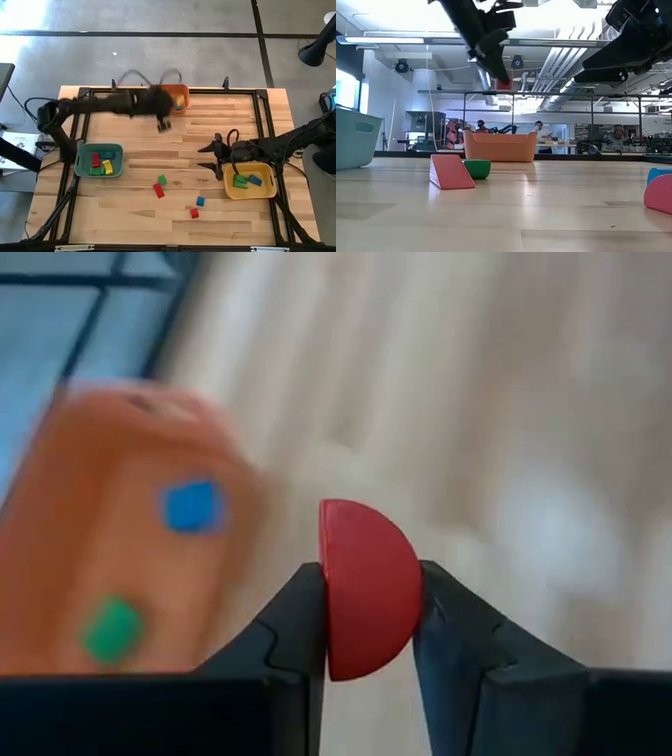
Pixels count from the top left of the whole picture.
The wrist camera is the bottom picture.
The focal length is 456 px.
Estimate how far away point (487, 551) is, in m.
0.255
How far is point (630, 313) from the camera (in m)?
0.269
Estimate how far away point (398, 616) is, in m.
0.091
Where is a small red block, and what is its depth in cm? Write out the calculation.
Position in the image: (368, 588)
Edge pixels: (365, 505), (379, 669)
Size in the image = sqrt((379 - 365)**2 + (669 - 505)**2) = 165 px
True size ~ 3.6 cm
Distance from the camera = focal length * true size / size in the image = 456 * 3.6 / 165 = 9.9 cm
